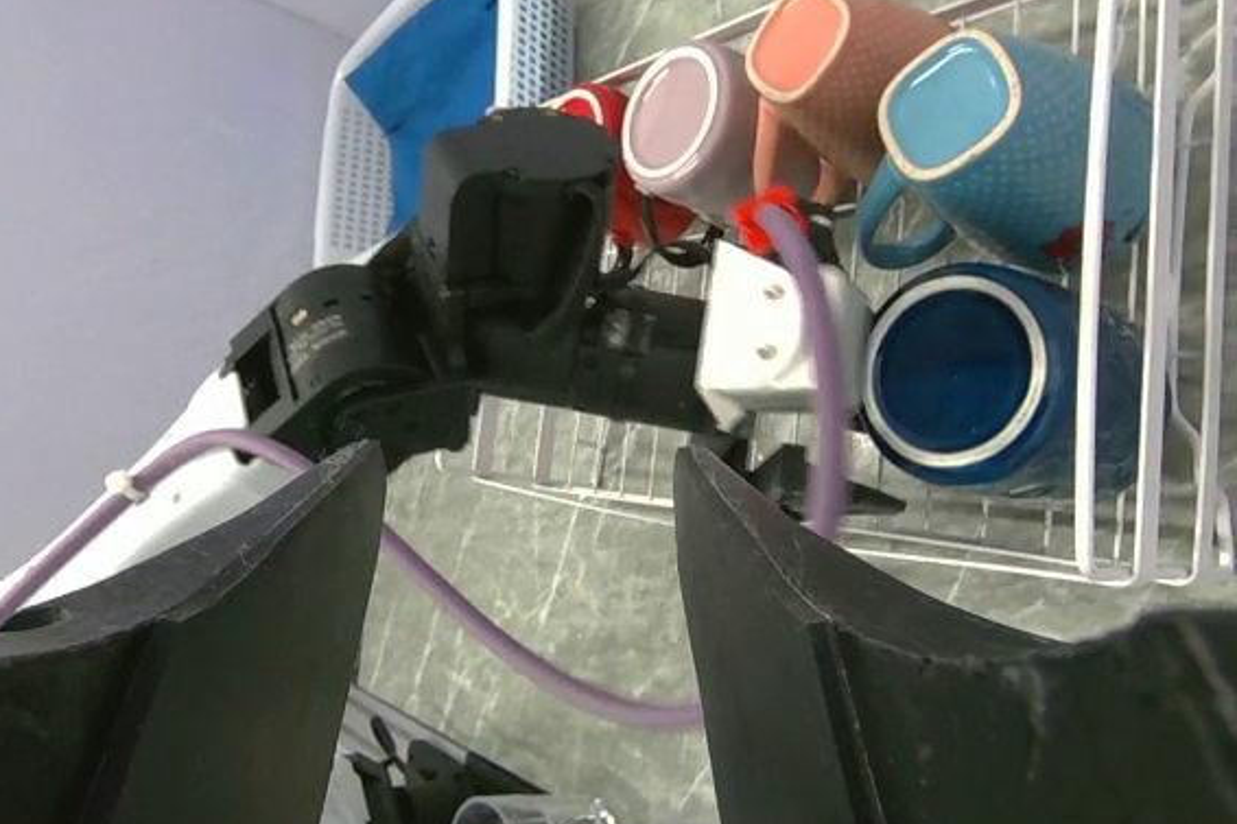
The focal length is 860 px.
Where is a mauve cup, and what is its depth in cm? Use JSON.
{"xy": [691, 121], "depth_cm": 43.8}
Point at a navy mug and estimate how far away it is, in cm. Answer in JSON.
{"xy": [971, 344], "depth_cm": 31.6}
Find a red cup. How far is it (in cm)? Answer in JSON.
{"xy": [628, 228], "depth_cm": 54.0}
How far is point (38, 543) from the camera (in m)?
0.779
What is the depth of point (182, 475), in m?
0.335
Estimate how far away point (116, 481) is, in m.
0.353
